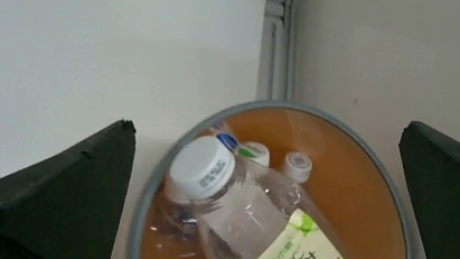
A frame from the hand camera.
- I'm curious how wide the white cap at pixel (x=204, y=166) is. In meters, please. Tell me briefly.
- Somewhere near 0.040 metres.
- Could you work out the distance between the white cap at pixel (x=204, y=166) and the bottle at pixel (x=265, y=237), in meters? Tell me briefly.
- It comes to 0.066 metres.
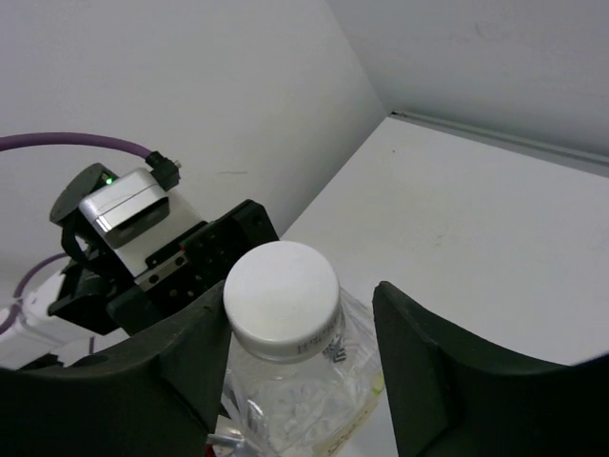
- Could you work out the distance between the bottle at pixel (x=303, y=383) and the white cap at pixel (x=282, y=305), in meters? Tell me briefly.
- It comes to 0.054 metres.
